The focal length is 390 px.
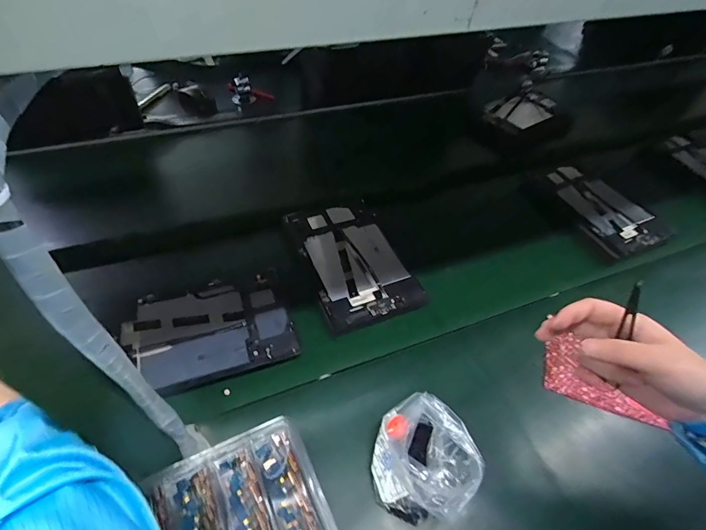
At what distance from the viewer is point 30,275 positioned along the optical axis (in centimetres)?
19.4

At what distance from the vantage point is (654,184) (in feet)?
2.92

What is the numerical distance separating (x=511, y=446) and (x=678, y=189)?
77.6cm

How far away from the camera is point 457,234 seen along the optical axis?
1.05m

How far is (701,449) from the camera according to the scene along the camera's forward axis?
0.31 metres

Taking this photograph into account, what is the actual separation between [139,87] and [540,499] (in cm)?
107.1

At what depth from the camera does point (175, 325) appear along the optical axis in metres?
0.53

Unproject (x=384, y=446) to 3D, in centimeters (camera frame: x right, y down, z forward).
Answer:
(3.4, 19.8, 42.6)

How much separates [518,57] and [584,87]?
32.5 cm

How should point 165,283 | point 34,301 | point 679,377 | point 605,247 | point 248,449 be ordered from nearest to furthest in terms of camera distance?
1. point 34,301
2. point 679,377
3. point 248,449
4. point 165,283
5. point 605,247

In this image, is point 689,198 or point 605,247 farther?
point 689,198

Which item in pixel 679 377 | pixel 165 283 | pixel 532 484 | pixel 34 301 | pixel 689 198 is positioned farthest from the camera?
pixel 689 198

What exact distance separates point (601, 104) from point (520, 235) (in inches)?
14.97

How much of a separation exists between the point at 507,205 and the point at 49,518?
882 millimetres

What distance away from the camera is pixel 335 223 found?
66.6 cm

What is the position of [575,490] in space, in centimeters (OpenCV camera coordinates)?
(25.9, 26.3, 45.7)

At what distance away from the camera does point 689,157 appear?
0.81 meters

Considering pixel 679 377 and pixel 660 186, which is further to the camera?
pixel 660 186

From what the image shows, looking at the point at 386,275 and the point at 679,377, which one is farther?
the point at 386,275

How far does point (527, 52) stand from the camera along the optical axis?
45.40 inches

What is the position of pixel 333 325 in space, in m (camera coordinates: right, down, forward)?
(-0.027, 0.083, 0.541)

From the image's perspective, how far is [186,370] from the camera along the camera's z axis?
0.48m

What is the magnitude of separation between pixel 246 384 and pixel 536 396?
1.241 ft
